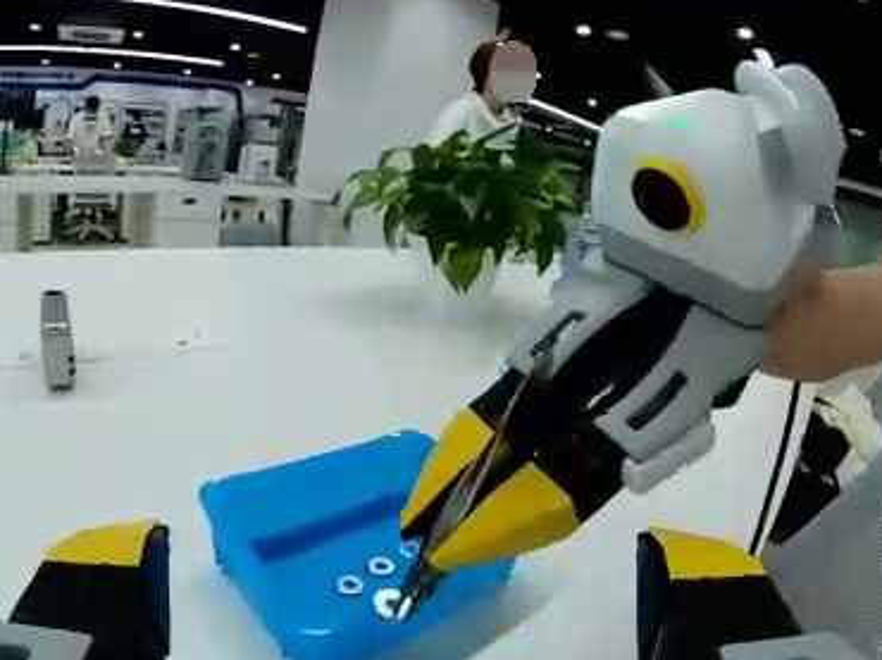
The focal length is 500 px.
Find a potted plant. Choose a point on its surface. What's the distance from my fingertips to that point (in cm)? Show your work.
Where the fingertips would meet: at (423, 520), depth ≈ 11.6 cm
Potted plant: at (454, 203), depth ≈ 75.0 cm
Forward = object depth − fingertip depth = 75.0 − 11.6 = 63.4 cm
Right of the fingertips ≈ 6.4 cm
Down from the fingertips ≈ -18.2 cm
Total distance = √(forward² + right² + down²) = √(63.4² + 6.4² + (-18.2)²) = 66.3 cm
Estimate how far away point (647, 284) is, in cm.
16.8
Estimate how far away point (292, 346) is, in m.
0.61
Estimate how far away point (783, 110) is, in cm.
11.0
